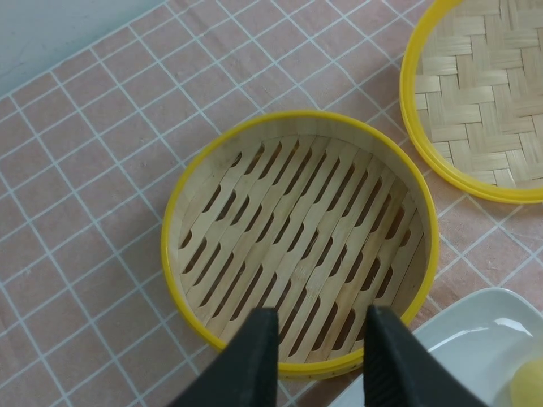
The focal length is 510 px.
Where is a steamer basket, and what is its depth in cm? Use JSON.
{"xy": [300, 233], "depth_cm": 44.4}
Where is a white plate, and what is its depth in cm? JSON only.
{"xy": [491, 332], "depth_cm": 42.5}
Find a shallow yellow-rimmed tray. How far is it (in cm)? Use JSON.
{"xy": [524, 74], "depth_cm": 47.0}
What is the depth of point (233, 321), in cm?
41.0
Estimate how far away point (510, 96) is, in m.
0.471
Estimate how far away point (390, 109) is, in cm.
52.4
